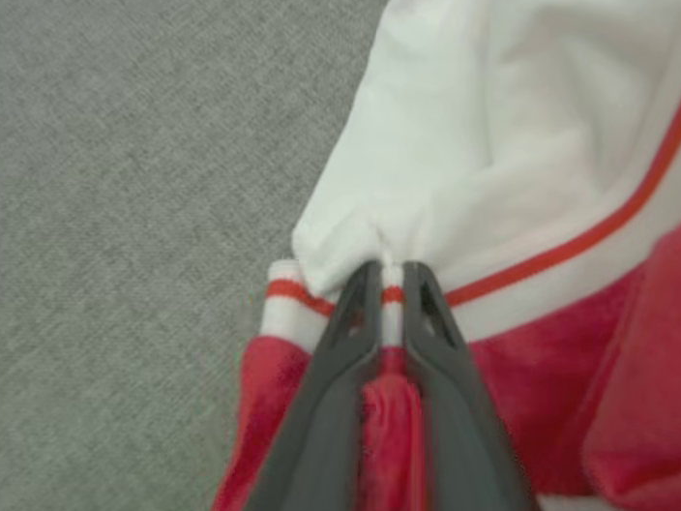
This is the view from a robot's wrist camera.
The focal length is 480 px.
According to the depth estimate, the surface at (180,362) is 10 cm from the camera.
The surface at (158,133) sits 12 cm from the camera.
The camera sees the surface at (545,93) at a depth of 10 cm.
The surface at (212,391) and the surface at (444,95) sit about 8 cm from each other.
